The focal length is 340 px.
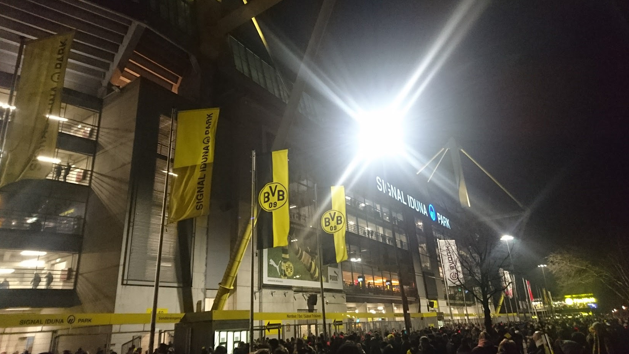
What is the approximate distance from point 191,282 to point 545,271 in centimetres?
5874

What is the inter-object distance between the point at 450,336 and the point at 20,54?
2230cm

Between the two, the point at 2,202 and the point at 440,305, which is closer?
the point at 2,202

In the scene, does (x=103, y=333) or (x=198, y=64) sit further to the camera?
(x=198, y=64)

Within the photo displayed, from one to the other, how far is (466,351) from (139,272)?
17773mm

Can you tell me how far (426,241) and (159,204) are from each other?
46107 millimetres

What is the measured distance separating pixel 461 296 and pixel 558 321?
4120 cm

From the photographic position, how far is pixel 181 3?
27.0 metres

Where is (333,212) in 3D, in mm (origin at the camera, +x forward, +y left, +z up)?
(19858, -1094, -2041)

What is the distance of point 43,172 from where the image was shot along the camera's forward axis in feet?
49.4

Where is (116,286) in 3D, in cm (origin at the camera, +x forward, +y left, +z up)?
(1802, 1045, -580)

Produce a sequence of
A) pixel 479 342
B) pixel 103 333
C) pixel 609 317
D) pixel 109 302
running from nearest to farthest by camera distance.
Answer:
pixel 479 342 → pixel 103 333 → pixel 109 302 → pixel 609 317

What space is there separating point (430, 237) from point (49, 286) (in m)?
52.5

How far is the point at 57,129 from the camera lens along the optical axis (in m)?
15.4

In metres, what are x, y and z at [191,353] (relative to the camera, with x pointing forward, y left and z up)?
(17.56, 6.36, -9.07)

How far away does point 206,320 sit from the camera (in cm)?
1778

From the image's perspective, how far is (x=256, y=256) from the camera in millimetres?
24727

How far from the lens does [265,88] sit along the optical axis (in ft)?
106

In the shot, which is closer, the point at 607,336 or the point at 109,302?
the point at 607,336

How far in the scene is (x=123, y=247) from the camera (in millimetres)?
18956

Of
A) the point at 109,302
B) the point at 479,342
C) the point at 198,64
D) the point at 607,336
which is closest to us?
the point at 479,342

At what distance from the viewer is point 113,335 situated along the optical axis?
56.6 ft

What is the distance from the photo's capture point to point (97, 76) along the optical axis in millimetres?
24509
